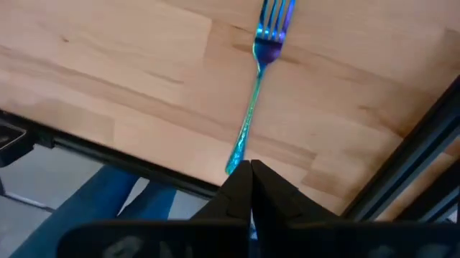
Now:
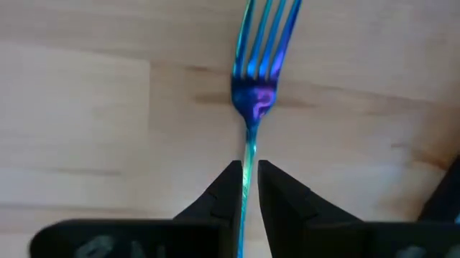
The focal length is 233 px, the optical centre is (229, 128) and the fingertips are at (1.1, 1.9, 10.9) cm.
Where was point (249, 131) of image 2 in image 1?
[260, 71]
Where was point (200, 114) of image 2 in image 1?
[233, 55]
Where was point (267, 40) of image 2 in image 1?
[278, 15]
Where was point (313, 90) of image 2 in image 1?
[308, 54]
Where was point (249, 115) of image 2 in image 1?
[261, 62]
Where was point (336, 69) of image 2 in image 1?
[325, 43]
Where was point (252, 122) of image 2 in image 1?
[263, 67]
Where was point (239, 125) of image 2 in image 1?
[254, 67]
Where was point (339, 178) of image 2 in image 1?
[317, 122]
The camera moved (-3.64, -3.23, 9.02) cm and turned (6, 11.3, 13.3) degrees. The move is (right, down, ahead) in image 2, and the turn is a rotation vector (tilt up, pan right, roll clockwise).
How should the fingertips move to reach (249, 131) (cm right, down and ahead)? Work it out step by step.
Match in image 1: (260, 71)
Lens distortion: small
Corrected for the turn = (260, 71) rotated by (-6, -11.3, -13.3) degrees = (203, 96)
Disparity in x = 203 - 249 = -46 px
Pixels from centre = 203 - 229 = -26 px
Depth = (focal length * move right - pixels from centre * move ahead) / disparity = (233 * (-3.64) - (-26) * 9.02) / (-46) = (-848.12 - (-234.52)) / (-46) = -613.6 / (-46) = 13.3 cm
Right of the camera = (x - centre x) * depth / focal length = (249 - 229) * 13.3 / 233 = 1.1 cm
Down from the camera = (y - centre y) * depth / focal length = (131 - 128) * 13.3 / 233 = 0.2 cm
From the fingertips = (right, down, depth) - fingertips = (1.1, 0.2, 13.3) - (1.1, 1.9, 10.9) = (0.0, -1.7, 2.4) cm
Between the fingers? no
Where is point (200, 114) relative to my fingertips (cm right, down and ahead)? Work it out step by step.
Match in image 1: (233, 55)
Lens distortion: small
Corrected for the turn = (233, 55) rotated by (-6, -11.3, -13.3) degrees = (173, 86)
Disparity in y = 86 - 114 = -28 px
Pixels from centre = 86 - 128 = -42 px
Depth = (focal length * move down - pixels from centre * move ahead) / disparity = (233 * (-3.23) - (-42) * 9.02) / (-28) = (-752.59 - (-378.84)) / (-28) = -373.75 / (-28) = 13.3 cm
Right of the camera = (x - centre x) * depth / focal length = (200 - 229) * 13.3 / 233 = -1.7 cm
Down from the camera = (y - centre y) * depth / focal length = (114 - 128) * 13.3 / 233 = -0.8 cm
From the fingertips = (right, down, depth) - fingertips = (-1.7, -0.8, 13.3) - (1.1, 1.9, 10.9) = (-2.8, -2.7, 2.4) cm
Between the fingers? no
